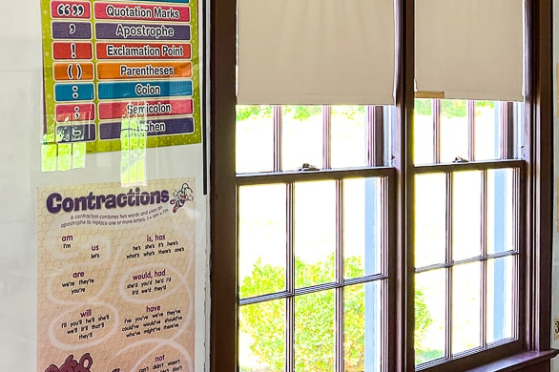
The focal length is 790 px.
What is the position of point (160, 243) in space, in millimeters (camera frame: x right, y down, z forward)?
(-353, 170, 2330)

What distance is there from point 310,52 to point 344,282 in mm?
873

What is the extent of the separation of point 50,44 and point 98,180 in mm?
404

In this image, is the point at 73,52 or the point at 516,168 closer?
the point at 73,52

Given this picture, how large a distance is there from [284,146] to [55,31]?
995 millimetres

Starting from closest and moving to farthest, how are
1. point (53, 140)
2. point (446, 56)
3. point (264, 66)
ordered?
1. point (53, 140)
2. point (264, 66)
3. point (446, 56)

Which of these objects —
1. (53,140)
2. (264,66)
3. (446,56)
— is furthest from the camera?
(446,56)

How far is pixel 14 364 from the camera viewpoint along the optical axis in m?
2.03

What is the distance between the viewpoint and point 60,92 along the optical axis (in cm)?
205

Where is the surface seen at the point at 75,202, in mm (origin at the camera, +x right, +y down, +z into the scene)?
(-558, 47, 2125)

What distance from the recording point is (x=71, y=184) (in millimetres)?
2109

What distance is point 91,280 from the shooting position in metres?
2.18

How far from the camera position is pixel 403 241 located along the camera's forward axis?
3.14 m

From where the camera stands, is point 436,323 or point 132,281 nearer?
point 132,281

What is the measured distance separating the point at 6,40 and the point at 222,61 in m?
0.71

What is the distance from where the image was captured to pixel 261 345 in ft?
9.02

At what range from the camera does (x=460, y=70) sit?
3328 millimetres

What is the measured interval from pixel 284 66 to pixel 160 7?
542 mm

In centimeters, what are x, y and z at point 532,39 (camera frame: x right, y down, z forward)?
(115, -67, 370)

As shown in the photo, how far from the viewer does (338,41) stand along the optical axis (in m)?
2.80

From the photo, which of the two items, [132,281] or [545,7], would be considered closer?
[132,281]

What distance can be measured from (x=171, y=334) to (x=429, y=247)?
53.2 inches

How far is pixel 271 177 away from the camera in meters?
2.68
